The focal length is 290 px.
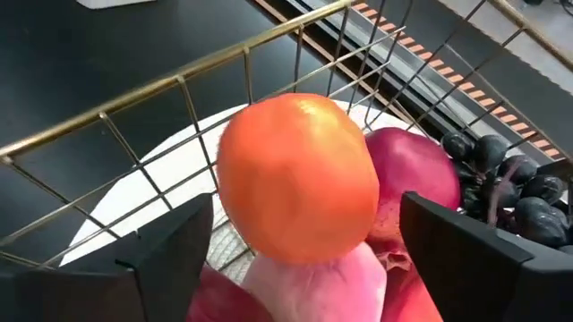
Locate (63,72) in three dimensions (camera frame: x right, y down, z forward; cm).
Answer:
(-18.3, -7.2, 23.9)

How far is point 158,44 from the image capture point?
0.265 meters

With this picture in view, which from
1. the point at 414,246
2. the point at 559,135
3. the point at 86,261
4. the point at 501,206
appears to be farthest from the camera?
the point at 559,135

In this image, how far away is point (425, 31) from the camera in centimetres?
160.2

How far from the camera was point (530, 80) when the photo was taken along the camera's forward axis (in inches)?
63.54

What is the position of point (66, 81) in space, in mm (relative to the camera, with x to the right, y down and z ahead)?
(-178, -63, 236)

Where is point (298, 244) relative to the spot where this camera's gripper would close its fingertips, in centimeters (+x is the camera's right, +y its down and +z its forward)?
(-0.5, 1.4, 0.0)

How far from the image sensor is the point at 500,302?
0.208 feet

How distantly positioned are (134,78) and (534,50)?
2297 mm

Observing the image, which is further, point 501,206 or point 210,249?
point 210,249

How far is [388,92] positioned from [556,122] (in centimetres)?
180.7

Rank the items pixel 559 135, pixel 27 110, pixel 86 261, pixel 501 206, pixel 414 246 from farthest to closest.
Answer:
pixel 559 135, pixel 27 110, pixel 501 206, pixel 414 246, pixel 86 261

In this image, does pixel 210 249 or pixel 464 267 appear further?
pixel 210 249

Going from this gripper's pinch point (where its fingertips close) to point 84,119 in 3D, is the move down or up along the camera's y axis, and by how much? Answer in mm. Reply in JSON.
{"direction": "up", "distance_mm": 31}

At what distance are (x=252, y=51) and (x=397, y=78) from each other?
0.463ft

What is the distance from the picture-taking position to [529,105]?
1535 millimetres

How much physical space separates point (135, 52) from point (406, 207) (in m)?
0.260

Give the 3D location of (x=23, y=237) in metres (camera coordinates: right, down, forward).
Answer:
(-0.169, 0.051, 0.187)

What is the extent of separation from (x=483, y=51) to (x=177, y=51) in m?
1.902

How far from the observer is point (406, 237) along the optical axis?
0.100 meters

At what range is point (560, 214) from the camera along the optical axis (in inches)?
5.89

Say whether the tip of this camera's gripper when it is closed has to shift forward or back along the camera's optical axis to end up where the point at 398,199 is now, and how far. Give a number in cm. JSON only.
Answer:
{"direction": "forward", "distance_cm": 4.9}

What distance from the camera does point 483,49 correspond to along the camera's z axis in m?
1.640

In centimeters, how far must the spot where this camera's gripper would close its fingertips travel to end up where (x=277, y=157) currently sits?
2.4

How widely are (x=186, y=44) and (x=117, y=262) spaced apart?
0.826 feet

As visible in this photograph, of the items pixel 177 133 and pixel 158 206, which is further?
pixel 177 133

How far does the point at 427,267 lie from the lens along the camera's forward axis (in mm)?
89
